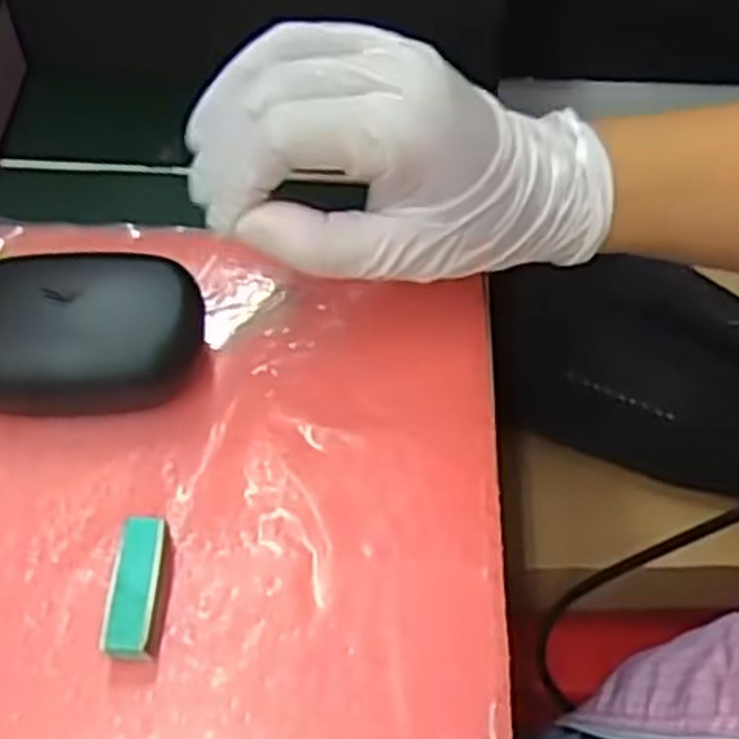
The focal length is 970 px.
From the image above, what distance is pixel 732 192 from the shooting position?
34.3 centimetres

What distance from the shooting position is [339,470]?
0.33 meters

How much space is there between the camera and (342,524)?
1.046ft

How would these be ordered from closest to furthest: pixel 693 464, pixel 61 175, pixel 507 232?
pixel 507 232, pixel 61 175, pixel 693 464

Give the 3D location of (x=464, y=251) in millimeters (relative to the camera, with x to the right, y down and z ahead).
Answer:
(32, -39, 320)

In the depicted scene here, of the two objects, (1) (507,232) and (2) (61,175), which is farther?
(2) (61,175)

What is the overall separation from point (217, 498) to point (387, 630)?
2.77 inches

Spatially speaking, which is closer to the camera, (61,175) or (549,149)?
(549,149)

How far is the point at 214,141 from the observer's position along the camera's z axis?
12.14 inches

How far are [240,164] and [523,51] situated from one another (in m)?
0.63

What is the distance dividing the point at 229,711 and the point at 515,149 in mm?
196

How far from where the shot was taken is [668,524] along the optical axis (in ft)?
1.82

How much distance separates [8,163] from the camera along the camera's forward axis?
0.42 metres

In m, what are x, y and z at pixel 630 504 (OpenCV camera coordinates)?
(0.150, 0.078, 0.559)

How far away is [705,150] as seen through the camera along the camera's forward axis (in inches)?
13.62

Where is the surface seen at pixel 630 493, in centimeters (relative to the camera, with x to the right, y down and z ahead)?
(15.1, 7.2, 56.2)

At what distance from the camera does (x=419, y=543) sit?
1.042ft

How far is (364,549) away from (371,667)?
3.8cm

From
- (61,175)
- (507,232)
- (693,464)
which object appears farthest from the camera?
(693,464)

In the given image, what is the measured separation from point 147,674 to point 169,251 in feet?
0.56

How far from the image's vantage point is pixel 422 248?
31.2 cm

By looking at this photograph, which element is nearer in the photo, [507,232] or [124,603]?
[124,603]

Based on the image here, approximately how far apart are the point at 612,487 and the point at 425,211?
0.31 meters
